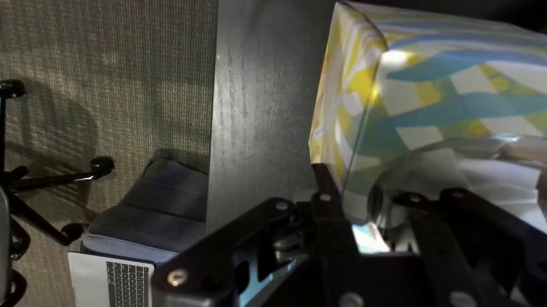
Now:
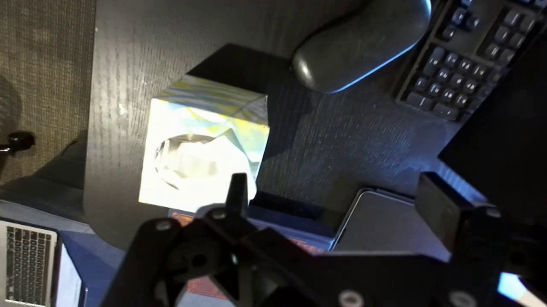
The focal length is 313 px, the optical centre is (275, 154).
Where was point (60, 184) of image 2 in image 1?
[148, 211]
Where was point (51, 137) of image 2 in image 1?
[129, 159]
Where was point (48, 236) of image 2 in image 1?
[146, 269]
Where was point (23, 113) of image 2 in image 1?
[101, 138]
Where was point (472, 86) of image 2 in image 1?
out of view
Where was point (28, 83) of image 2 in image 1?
[102, 109]
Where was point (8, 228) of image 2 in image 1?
[108, 263]
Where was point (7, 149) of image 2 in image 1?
[91, 177]
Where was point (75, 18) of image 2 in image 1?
[141, 35]
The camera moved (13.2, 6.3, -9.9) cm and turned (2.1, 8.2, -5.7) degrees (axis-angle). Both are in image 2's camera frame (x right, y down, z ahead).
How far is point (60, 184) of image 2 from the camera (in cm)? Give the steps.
Same point in image 1: (148, 211)
Lens distortion: small
With the camera's turn undone = (148, 211) rotated by (-2.1, -8.2, 5.7) degrees = (85, 211)
Disparity in y = 211 - 184 = 27 px
Pixels from centre = 211 - 154 = 57 px
Depth = (focal length * move down - pixels from centre * move ahead) / disparity = (313 * 6.3 - 57 * (-9.9)) / 27 = (1971.9 - (-564.3)) / 27 = 2536.2 / 27 = 93.9 cm
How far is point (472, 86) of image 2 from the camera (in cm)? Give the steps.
Same point in image 1: out of view, so can't triangulate
Depth by eye ≈ 38.4 cm
